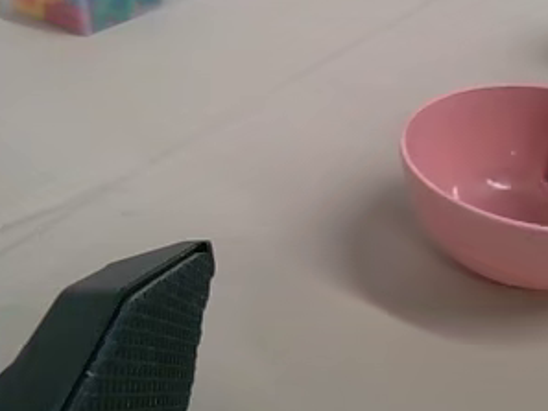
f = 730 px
Q: Distance, the surface at (89, 386) to the surface at (327, 234)?
[A] 6.5 cm [B] 13.7 cm [C] 28.9 cm
A: C
Q: Can you see whether the surface at (519, 69) or the surface at (488, 236) is farther from the camera?
[A] the surface at (488, 236) [B] the surface at (519, 69)
A: B
Q: Depth reading at the surface at (246, 196)?
[A] 20.9 cm [B] 39.2 cm
A: B
Q: How much distance separates the camera from the surface at (89, 386)?
[A] 4.6 cm [B] 6.8 cm
A: B
Q: Tell me if the surface at (528, 152) is farther away than the surface at (545, 257).
[A] No [B] Yes
A: B
